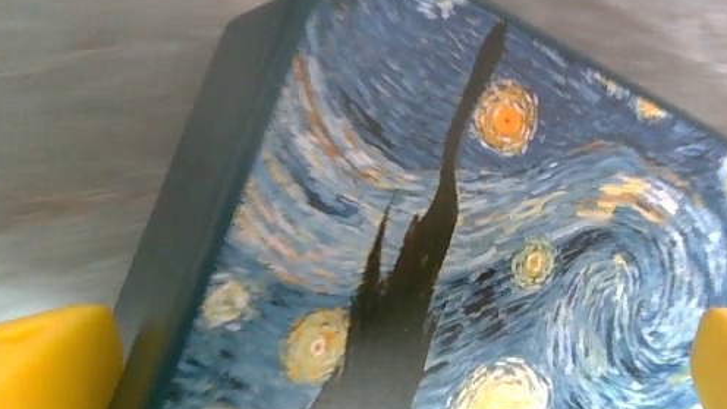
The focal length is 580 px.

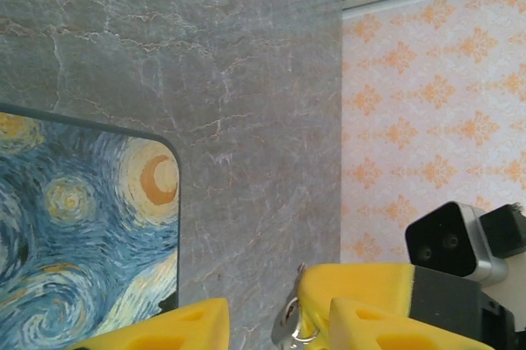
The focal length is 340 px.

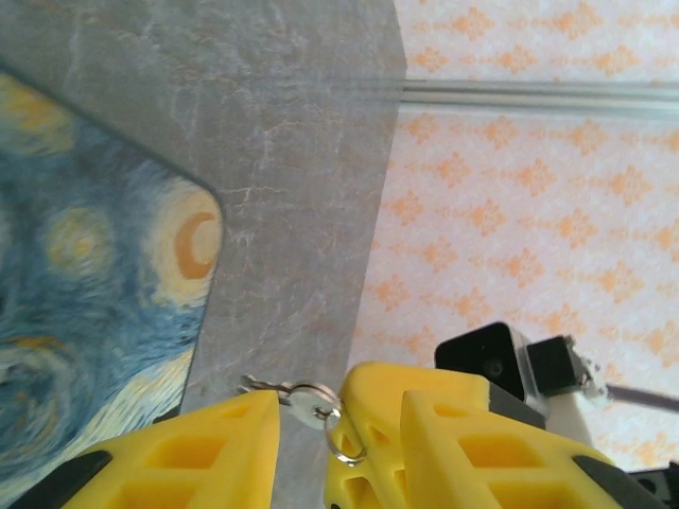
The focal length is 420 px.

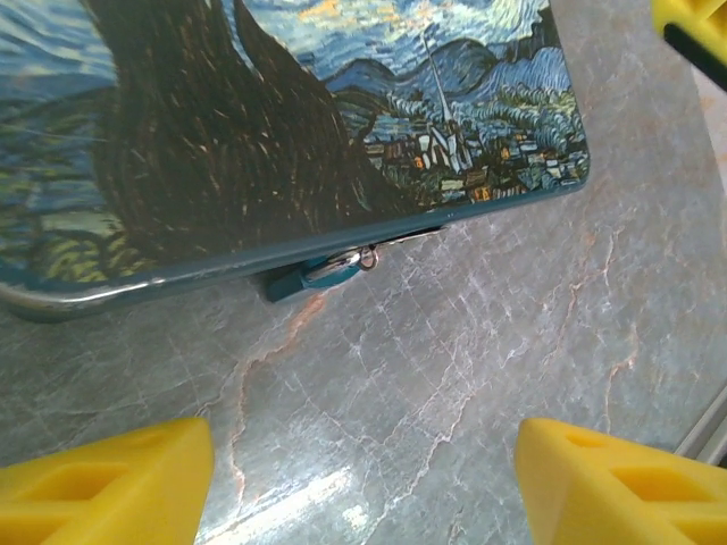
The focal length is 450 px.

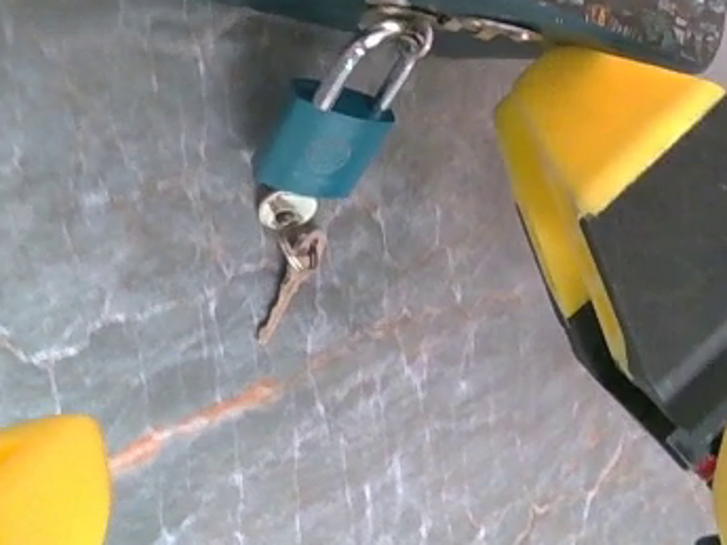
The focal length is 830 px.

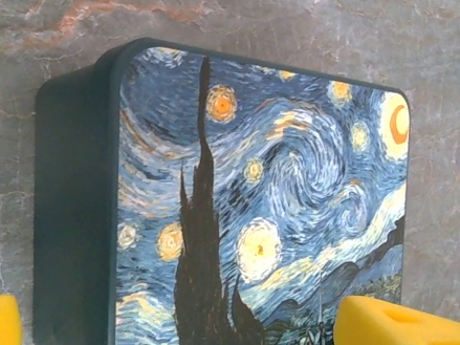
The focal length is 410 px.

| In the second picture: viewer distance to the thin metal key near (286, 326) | 124mm. |
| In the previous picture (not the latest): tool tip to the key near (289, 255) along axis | 104mm. |
